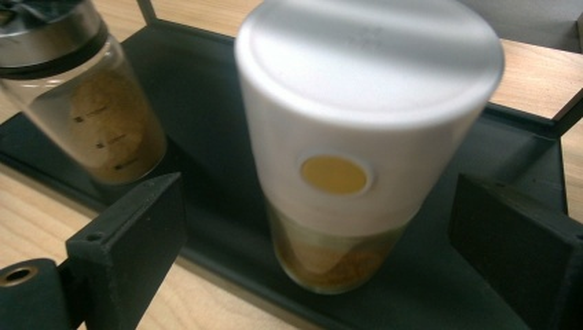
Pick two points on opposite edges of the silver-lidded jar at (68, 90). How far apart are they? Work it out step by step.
Actual span ~ 5.0 cm
Opposite edges: (29, 117), (124, 52)
Span in pixels = sqrt((124 - 29)**2 + (117 - 52)**2) = 115 px
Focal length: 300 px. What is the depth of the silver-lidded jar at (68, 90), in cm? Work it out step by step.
Depth = focal length * actual span / span in pixels = 300 * 5.0 / 115 = 13.0 cm
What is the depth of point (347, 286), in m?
0.131
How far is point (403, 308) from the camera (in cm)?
13.5
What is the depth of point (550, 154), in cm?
18.9
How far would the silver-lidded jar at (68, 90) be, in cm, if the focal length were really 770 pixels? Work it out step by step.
Depth = focal length * actual span / span in pixels = 770 * 5.0 / 115 = 33.5 cm
